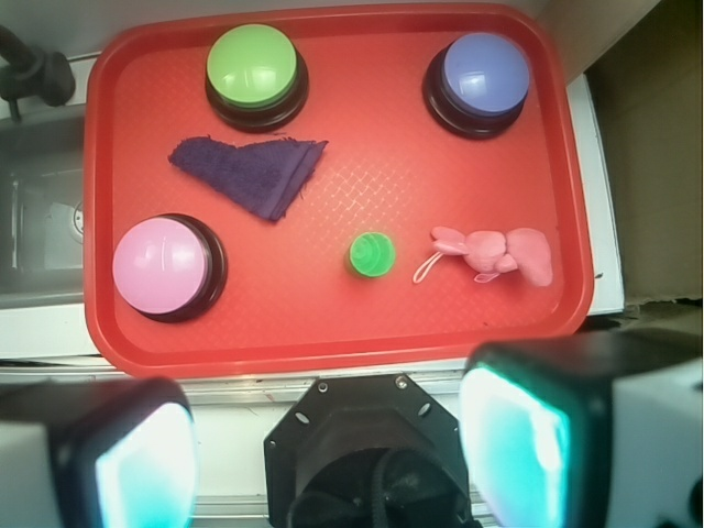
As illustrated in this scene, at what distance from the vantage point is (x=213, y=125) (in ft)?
1.031

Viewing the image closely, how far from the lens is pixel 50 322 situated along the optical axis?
1.000 feet

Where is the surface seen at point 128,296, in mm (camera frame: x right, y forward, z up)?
(-162, 279, -21)

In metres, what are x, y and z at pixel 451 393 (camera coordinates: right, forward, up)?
(0.098, 0.301, -0.104)

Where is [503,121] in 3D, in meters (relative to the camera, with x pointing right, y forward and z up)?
(0.142, 0.297, 0.124)

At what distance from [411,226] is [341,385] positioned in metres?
0.144

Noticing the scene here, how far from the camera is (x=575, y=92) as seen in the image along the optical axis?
1.050ft

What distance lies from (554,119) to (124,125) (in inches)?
15.07

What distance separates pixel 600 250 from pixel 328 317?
24.9cm

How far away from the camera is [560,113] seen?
0.304 m

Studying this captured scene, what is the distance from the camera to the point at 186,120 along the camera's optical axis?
31.4 cm

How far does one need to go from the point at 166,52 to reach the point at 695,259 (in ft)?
1.578

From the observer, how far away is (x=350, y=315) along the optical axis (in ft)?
0.998

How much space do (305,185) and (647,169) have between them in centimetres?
29.9

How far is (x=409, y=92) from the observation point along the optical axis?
1.041ft

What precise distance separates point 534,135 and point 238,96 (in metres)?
0.259

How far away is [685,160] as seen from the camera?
257mm

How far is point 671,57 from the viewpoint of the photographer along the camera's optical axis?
254mm
